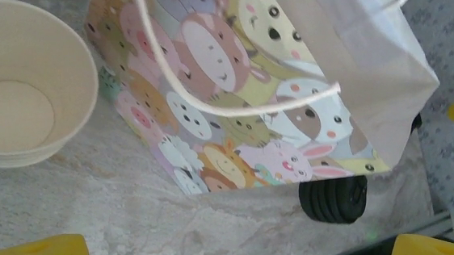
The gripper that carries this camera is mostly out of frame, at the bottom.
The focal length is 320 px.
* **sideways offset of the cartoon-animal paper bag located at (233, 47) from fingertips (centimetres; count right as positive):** -0.3
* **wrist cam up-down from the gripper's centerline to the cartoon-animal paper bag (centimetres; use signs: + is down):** -3.7
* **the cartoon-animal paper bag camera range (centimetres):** 18.4
